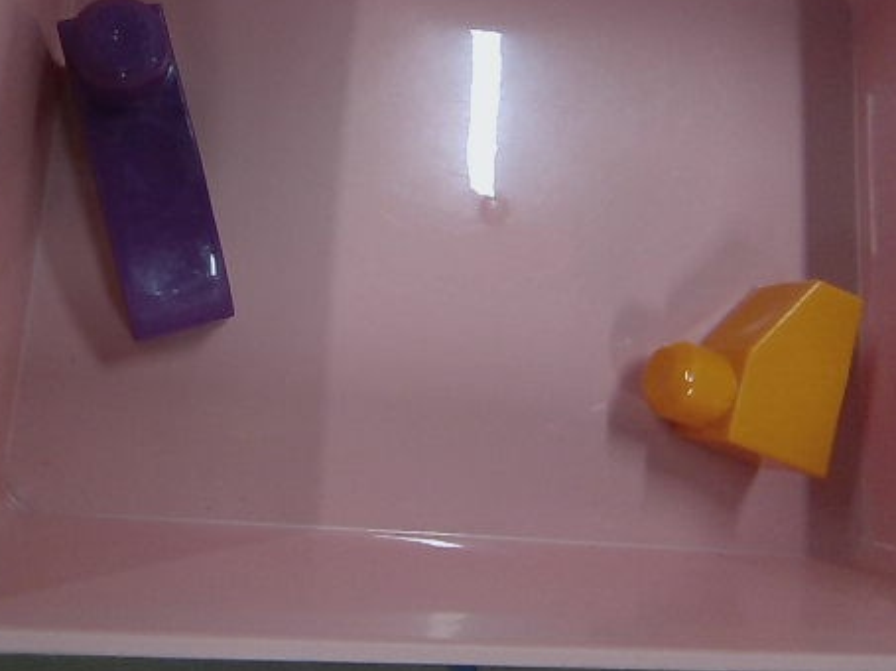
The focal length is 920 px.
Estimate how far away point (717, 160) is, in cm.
34.5
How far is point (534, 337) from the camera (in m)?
0.32
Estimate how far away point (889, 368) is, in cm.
33.4
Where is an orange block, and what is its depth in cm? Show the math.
Location: (757, 392)
Edges: (668, 346), (845, 384)
Apparent size = √((845 − 668)² + (384 − 346)²) = 181 px
Real size ≈ 6.0 cm
Distance from the camera = focal length × real size / apparent size = 920 × 6.0 / 181 = 30.5 cm
